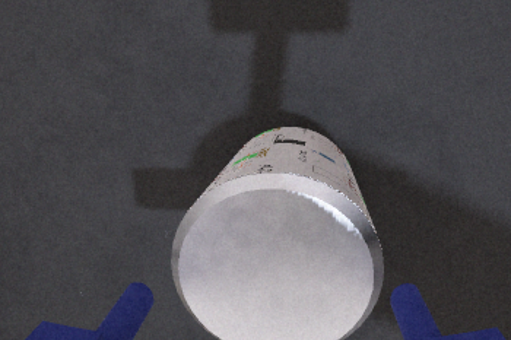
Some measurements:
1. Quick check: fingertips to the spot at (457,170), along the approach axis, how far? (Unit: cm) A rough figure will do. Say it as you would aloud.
eleven centimetres
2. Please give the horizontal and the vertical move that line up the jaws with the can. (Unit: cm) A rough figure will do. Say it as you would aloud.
right zero centimetres, up two centimetres
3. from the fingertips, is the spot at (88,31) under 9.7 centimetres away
no
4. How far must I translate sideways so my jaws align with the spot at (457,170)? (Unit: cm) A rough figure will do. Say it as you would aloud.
right eleven centimetres
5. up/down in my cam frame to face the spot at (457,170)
up
